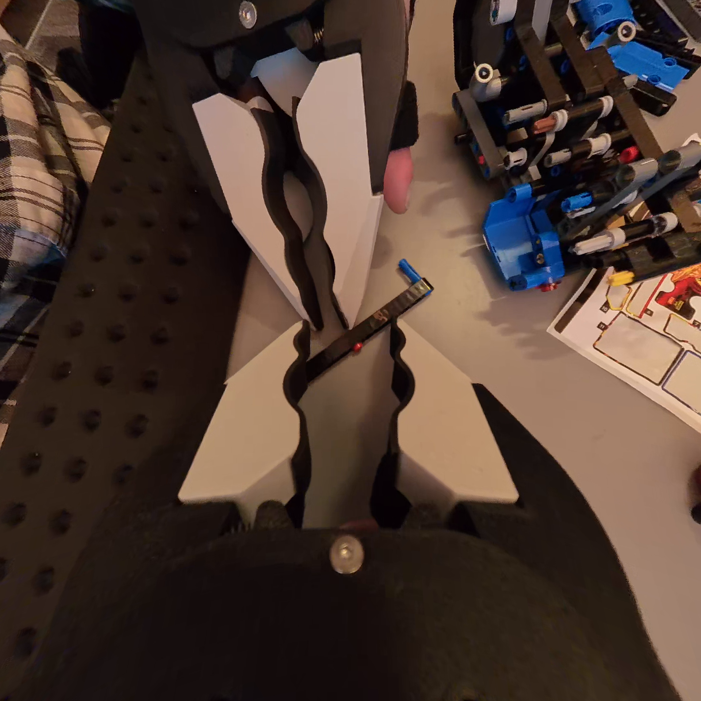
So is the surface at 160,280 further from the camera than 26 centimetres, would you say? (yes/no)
No.
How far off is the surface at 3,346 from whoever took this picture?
Looks like 15.5 centimetres.
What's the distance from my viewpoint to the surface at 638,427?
The camera is 13.7 centimetres from the surface at 638,427.
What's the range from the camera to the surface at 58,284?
15.6 centimetres.
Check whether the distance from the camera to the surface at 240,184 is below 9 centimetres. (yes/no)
No.
